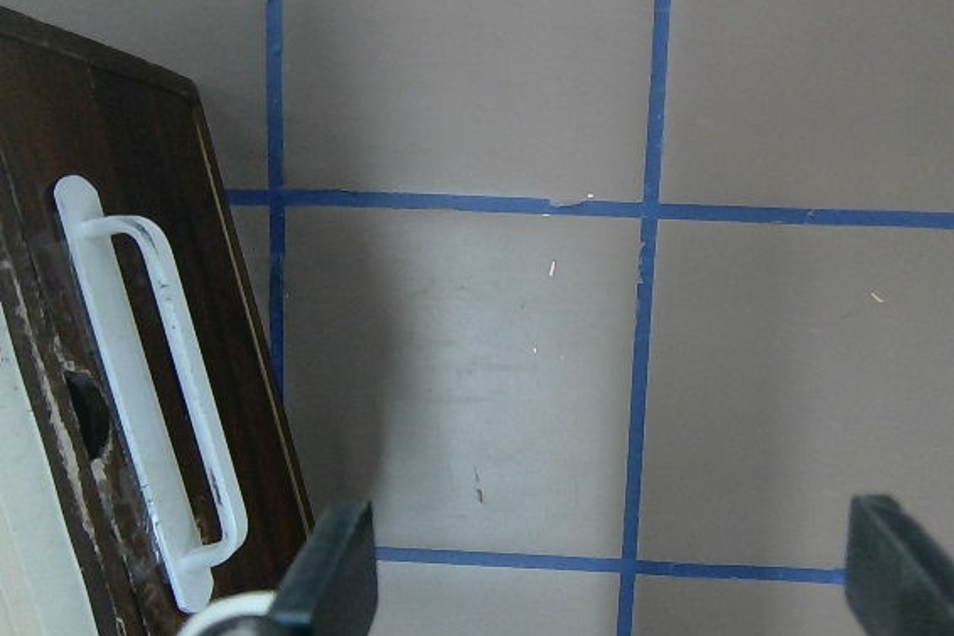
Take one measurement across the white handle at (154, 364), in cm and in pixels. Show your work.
Physical span ~ 16.2 cm
Opposite edges: (110, 217), (214, 564)
Span in the image = sqrt((214 - 110)**2 + (564 - 217)**2) = 362 px
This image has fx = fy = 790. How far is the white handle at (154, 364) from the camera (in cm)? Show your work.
Depth = focal length * physical span / span in the image = 790 * 16.2 / 362 = 35.4 cm
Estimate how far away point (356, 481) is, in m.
0.524
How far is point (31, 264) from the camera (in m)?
0.311
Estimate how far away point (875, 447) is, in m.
0.509
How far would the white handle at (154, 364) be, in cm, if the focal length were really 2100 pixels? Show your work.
Depth = focal length * physical span / span in the image = 2100 * 16.2 / 362 = 94.0 cm
